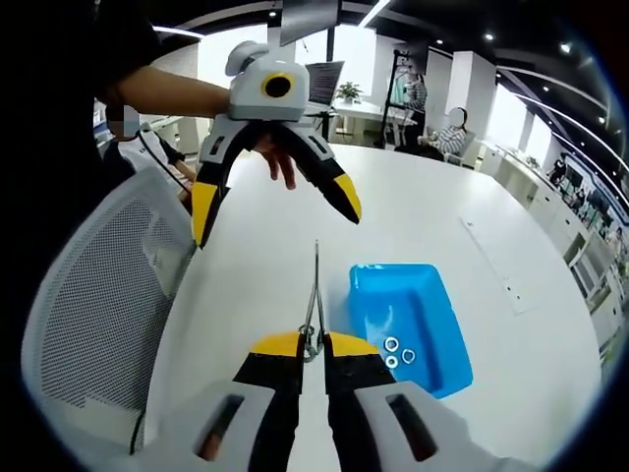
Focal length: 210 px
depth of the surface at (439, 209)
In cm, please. 45.3 centimeters
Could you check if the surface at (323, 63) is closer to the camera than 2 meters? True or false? true
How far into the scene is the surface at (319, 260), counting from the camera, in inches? 12.4 inches
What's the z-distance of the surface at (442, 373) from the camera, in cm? 17.4 centimeters
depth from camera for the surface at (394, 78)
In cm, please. 134.4 centimeters
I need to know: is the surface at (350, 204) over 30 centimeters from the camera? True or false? false
